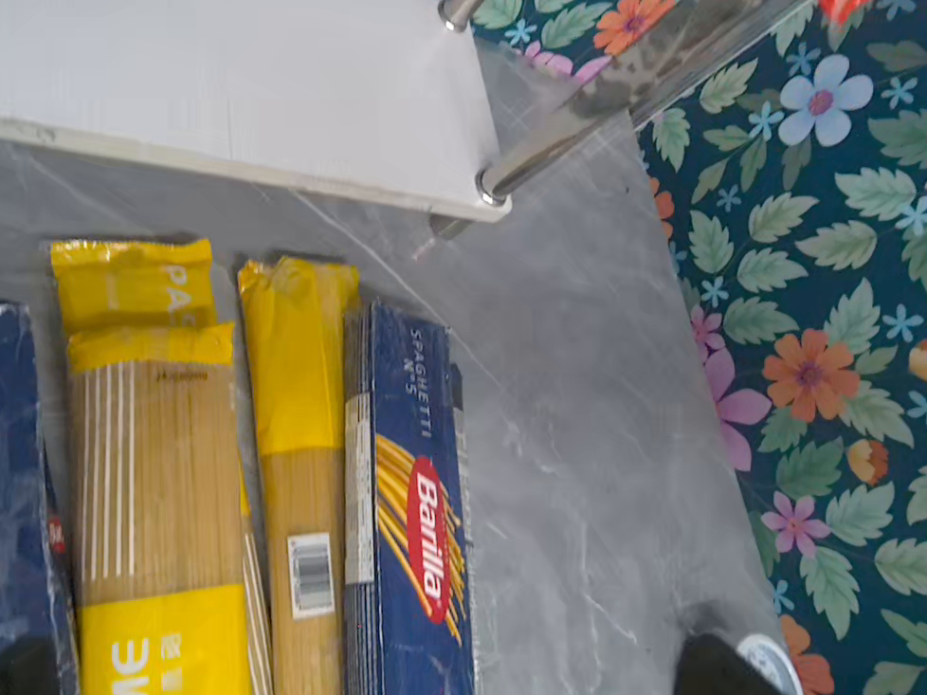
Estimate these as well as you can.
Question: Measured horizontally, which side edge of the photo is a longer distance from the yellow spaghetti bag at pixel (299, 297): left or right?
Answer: right

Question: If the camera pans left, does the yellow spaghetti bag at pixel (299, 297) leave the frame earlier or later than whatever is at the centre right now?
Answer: later

